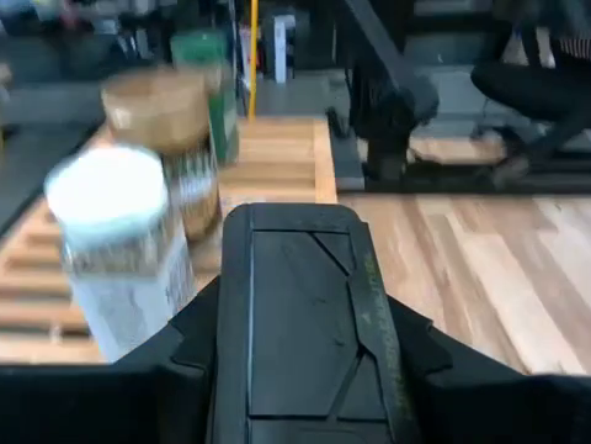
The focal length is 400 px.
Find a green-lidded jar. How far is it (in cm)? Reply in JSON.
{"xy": [200, 45], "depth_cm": 31.1}
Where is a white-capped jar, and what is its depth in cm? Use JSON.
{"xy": [126, 258], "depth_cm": 15.5}
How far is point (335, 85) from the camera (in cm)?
287.5
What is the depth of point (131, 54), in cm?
313.7
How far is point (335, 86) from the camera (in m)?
2.851
